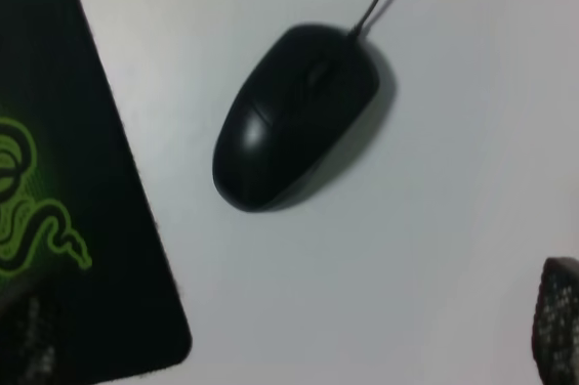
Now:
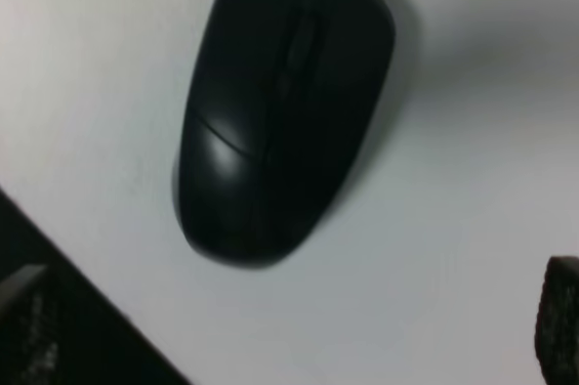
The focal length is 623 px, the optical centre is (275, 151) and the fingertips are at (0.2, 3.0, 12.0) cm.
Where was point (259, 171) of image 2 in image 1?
[268, 135]
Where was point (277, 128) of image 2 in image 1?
[286, 113]
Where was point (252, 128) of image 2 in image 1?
[273, 109]
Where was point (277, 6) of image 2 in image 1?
[309, 50]
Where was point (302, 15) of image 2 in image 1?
[324, 59]
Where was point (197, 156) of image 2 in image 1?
[237, 122]
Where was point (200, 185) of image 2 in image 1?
[233, 140]
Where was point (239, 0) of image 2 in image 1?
[289, 43]
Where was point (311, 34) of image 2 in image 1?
[324, 68]
